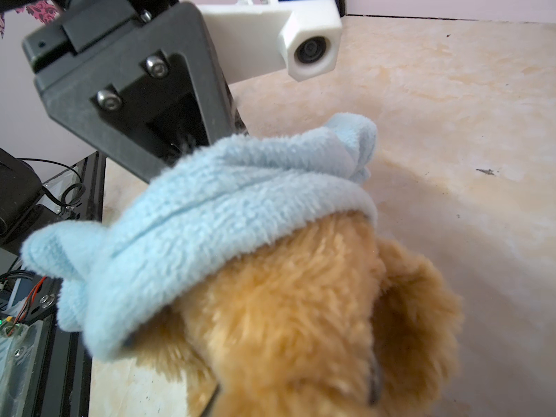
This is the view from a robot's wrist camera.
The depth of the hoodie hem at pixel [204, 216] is 0.056 m.
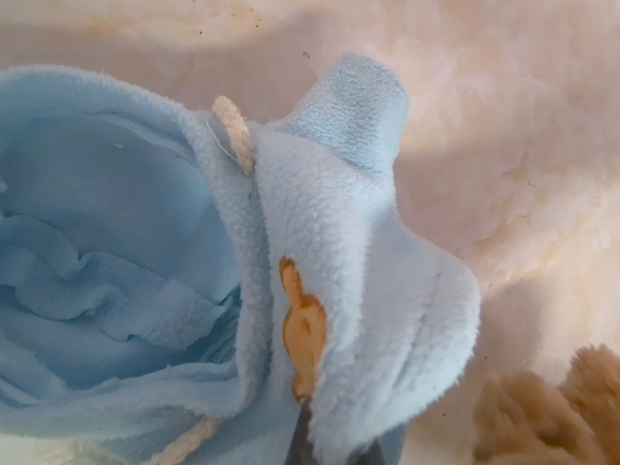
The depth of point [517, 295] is 0.251 m.
